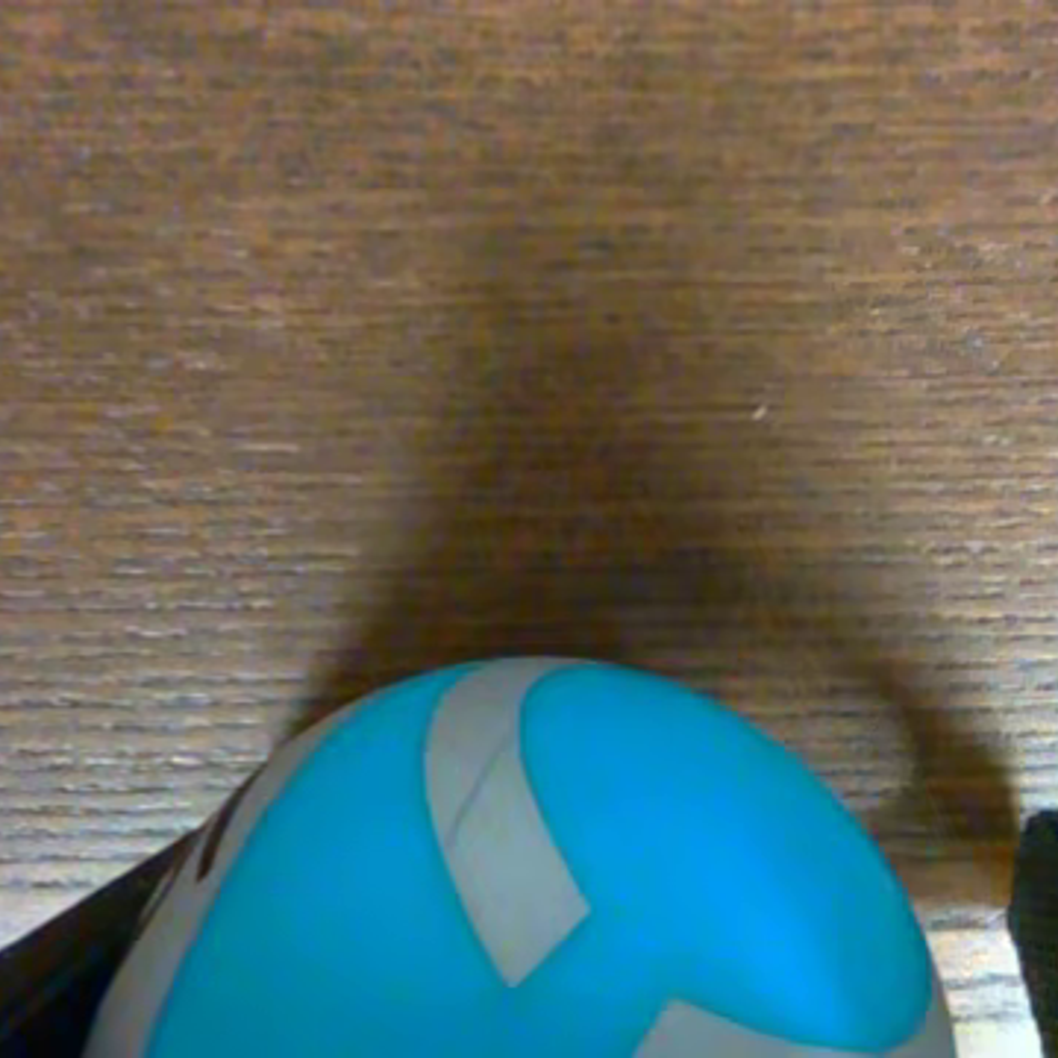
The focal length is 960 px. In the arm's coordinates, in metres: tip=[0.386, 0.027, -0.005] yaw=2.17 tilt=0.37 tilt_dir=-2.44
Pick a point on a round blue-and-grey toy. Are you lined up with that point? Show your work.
Round blue-and-grey toy: at (530, 865)
Going straight down, the gripper lands at: (635, 868)
Gap right in the image ≈ -0.007 m
Gap up in the image ≈ 0.011 m
Image right, in the arm's axes = (cos(yaw), sin(yaw)) = (cos(2.17), sin(2.17)) = (-0.564, 0.826)
Image up, in the arm's axes = (-sin(yaw), cos(yaw)) = (-0.826, -0.564)
Move = gap right × image right + gap up × image up = -0.007 × (-0.564, 0.826) + 0.011 × (-0.826, -0.564) = (-0.005, -0.012) m
Target = tip + move = (0.386, 0.027) + (-0.005, -0.012) = (0.381, 0.015) m
Length of the move = √((-0.005)² + (-0.012)²) = 0.013 m
Lined up (within 0.02 m)? 0.013 < 0.02, so yes
